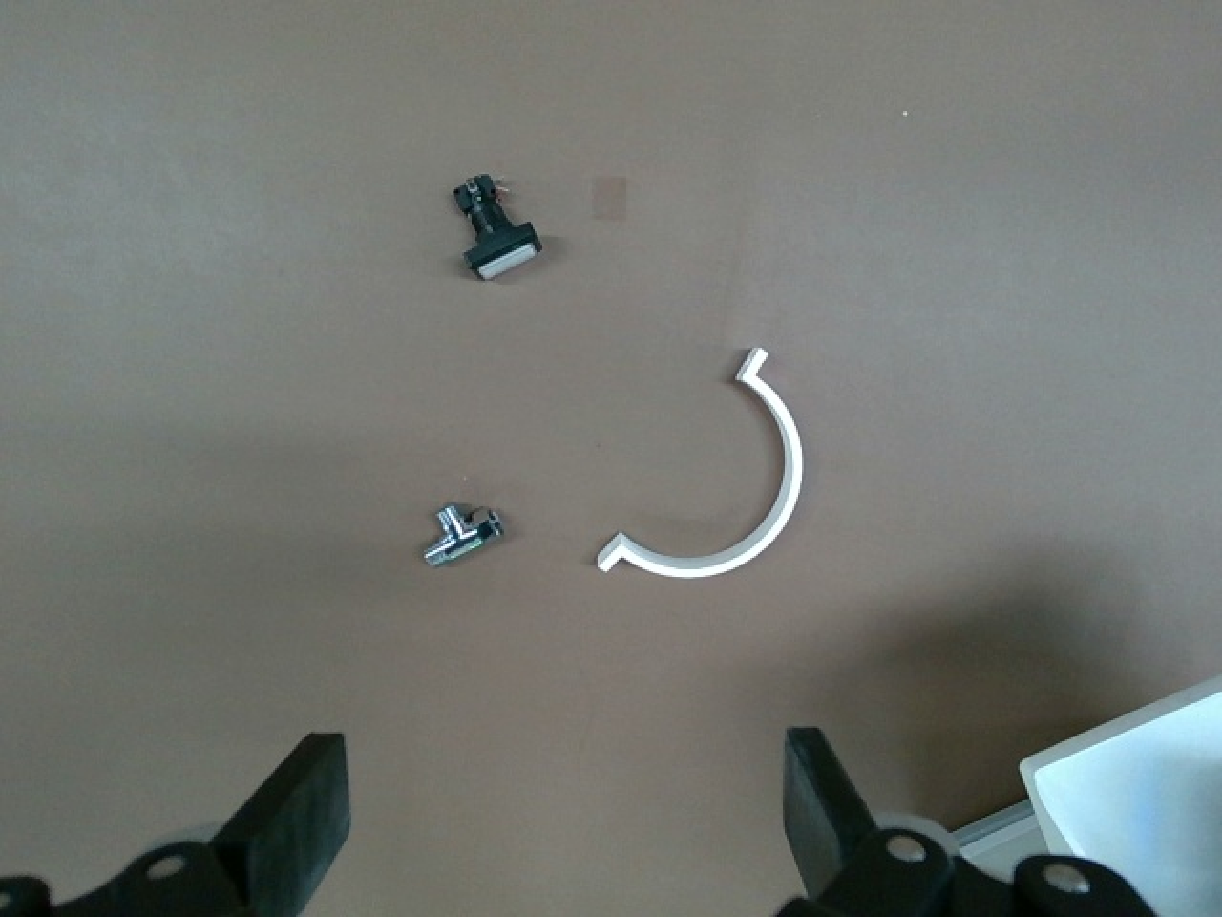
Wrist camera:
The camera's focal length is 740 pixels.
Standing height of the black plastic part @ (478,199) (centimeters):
3.1
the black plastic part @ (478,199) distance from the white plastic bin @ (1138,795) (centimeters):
51.1
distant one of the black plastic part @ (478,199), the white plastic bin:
black plastic part
